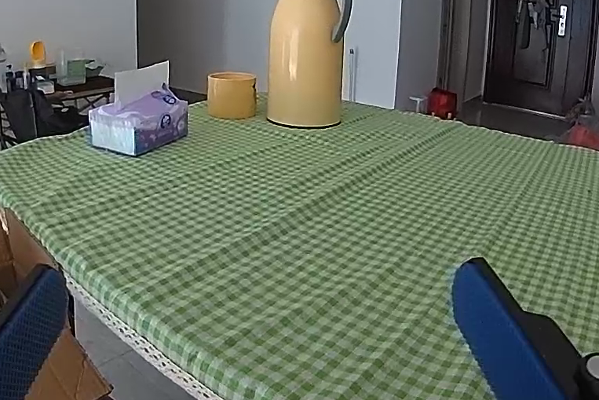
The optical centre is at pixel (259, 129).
### Give the yellow cup's coordinates in the camera frame, in cm, with axes x right, y up, z backward.
(-5.1, 7.7, -91.4)

